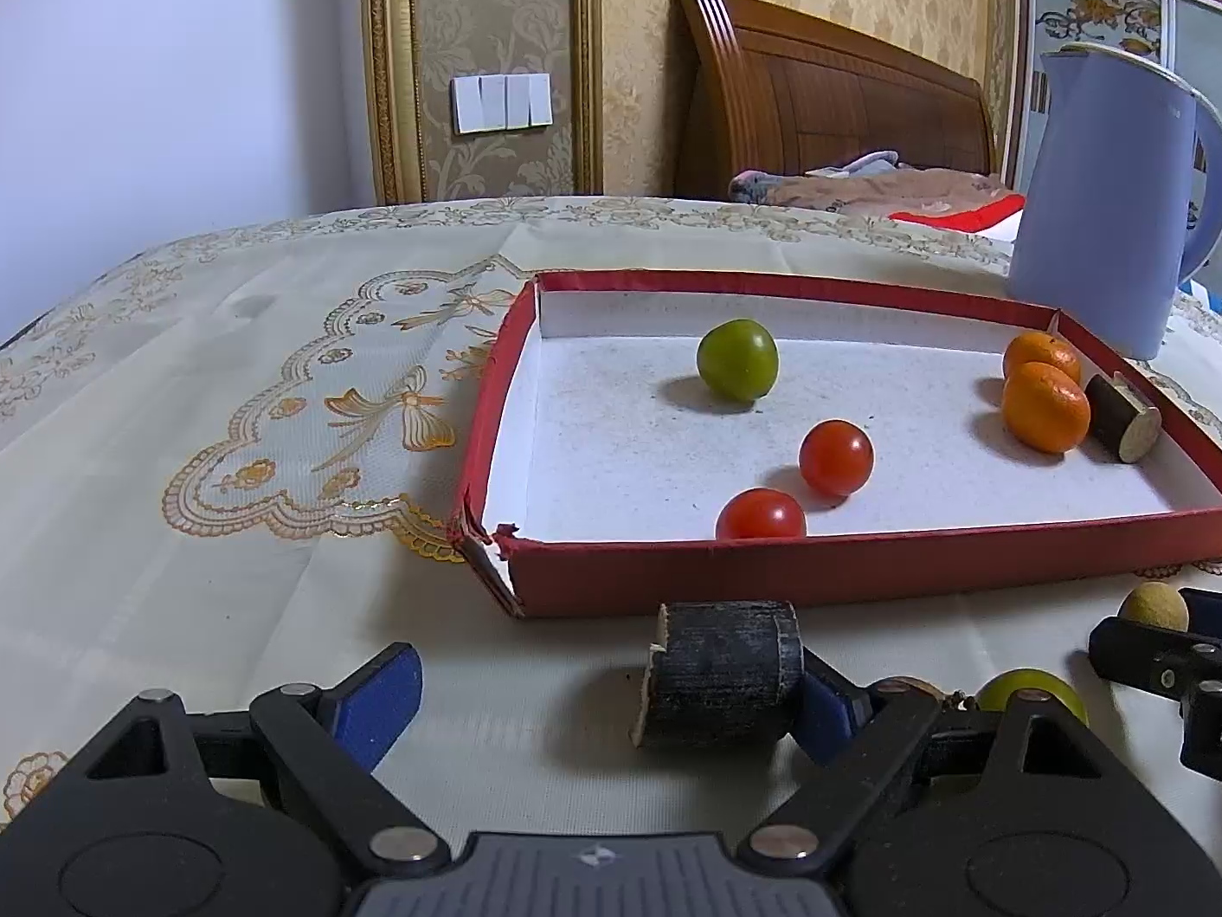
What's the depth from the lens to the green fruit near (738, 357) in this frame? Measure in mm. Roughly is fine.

253 millimeters

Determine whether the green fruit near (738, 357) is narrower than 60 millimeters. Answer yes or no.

Yes

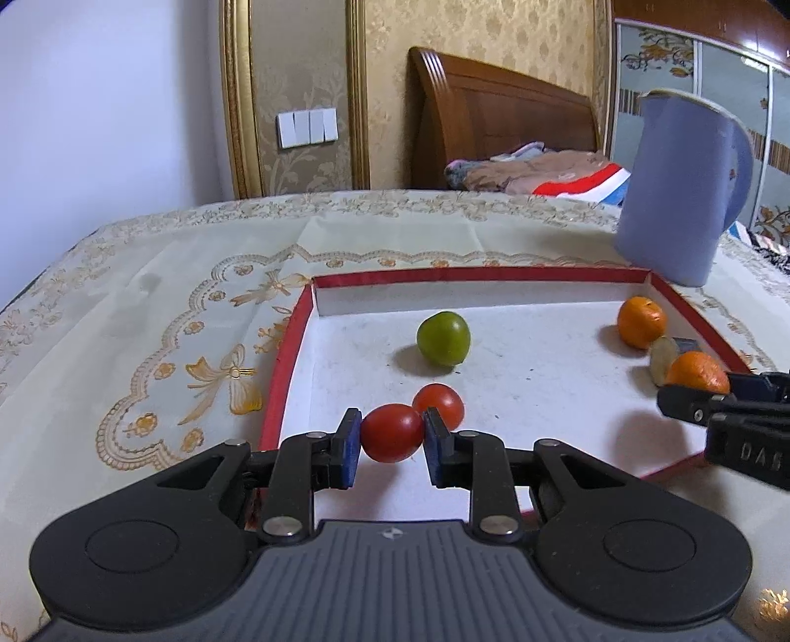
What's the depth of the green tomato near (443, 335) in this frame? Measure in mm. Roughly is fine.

225 millimeters

